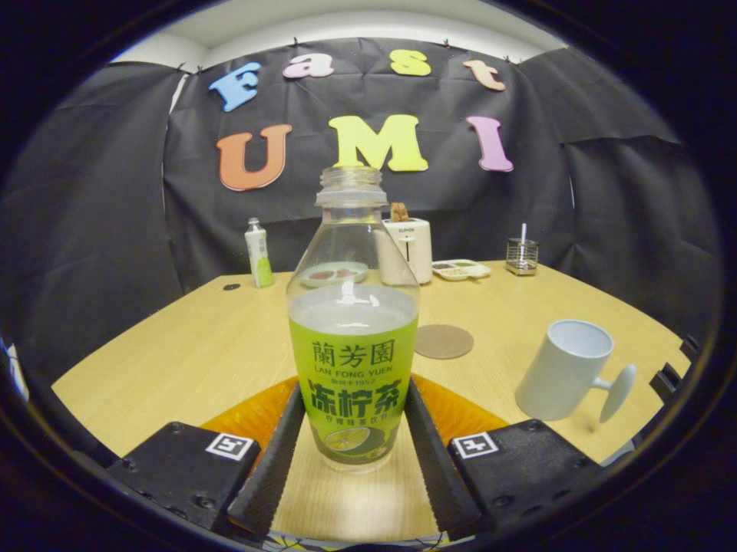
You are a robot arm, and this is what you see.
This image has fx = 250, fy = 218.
the surface at 365,372 depth estimate (inches):
4
coaster (x, y):
443,341
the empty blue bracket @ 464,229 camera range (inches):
not visible
